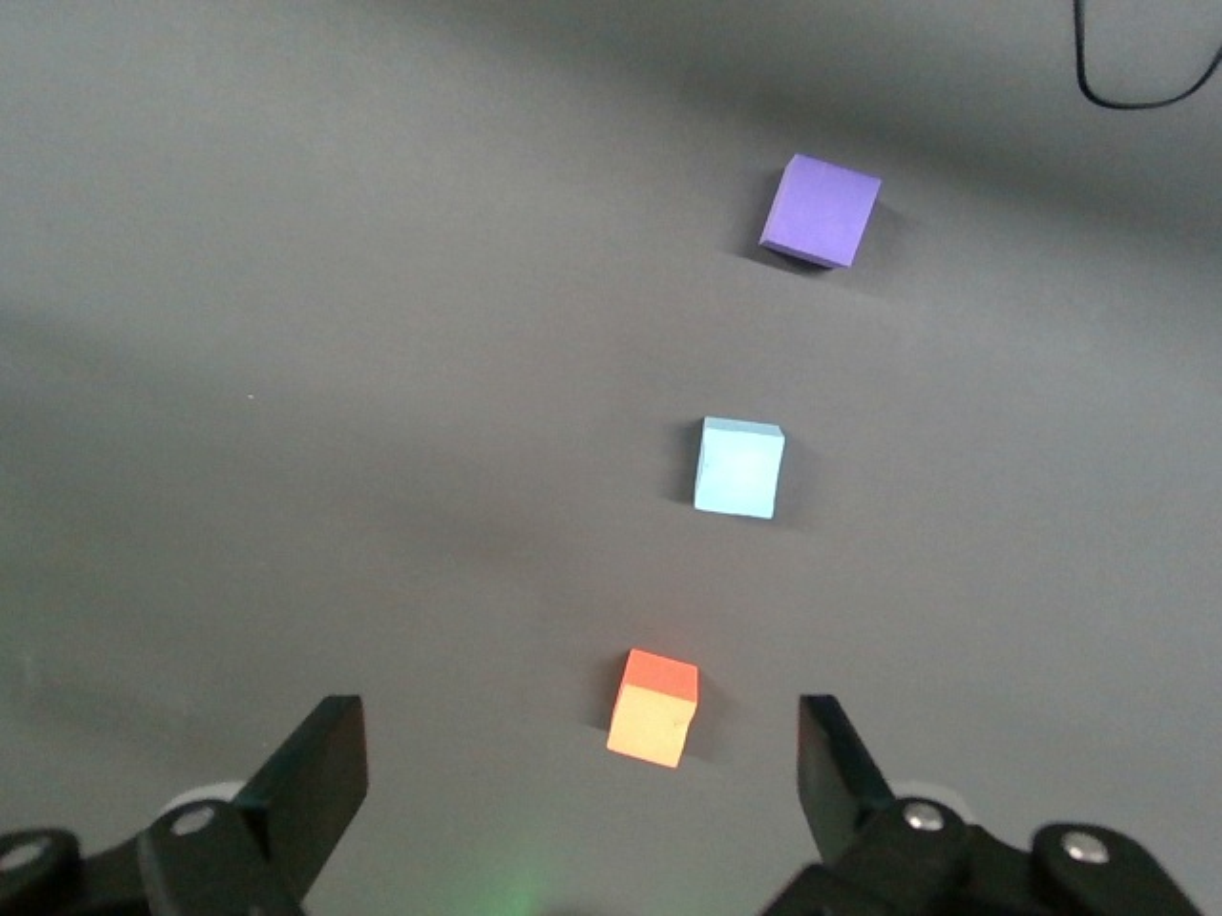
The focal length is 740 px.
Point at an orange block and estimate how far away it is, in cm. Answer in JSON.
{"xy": [655, 705], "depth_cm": 59.7}
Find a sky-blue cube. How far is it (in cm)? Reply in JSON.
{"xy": [739, 449], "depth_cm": 54.8}
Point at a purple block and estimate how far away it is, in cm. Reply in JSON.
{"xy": [825, 201], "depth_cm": 50.6}
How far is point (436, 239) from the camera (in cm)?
59.5
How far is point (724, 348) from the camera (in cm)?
59.0
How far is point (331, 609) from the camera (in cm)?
67.4
